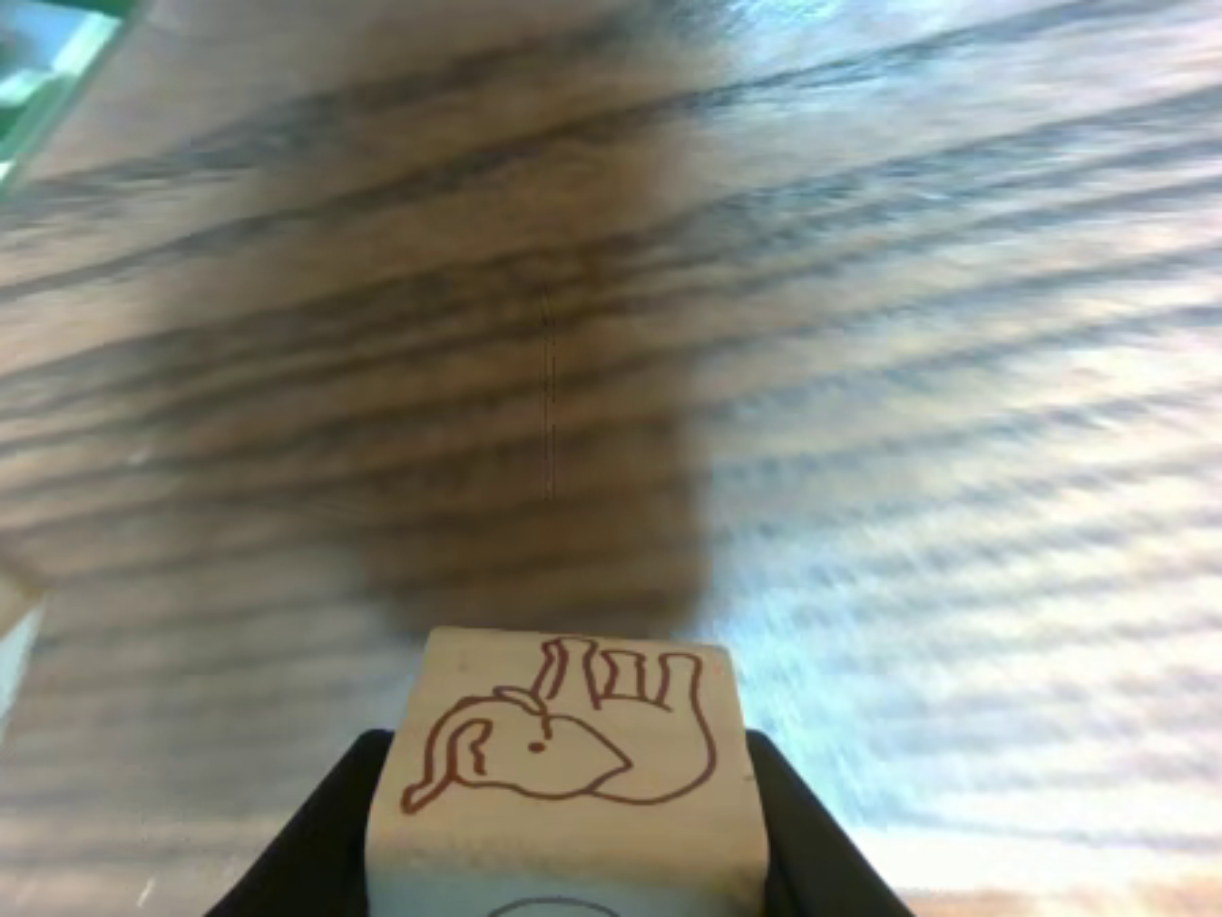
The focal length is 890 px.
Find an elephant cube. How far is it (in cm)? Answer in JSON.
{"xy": [567, 812], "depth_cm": 7.2}
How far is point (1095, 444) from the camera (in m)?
0.097
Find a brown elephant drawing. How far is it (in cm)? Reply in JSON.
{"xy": [553, 738], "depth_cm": 7.9}
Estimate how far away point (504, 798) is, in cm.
7.3
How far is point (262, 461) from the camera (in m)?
0.103
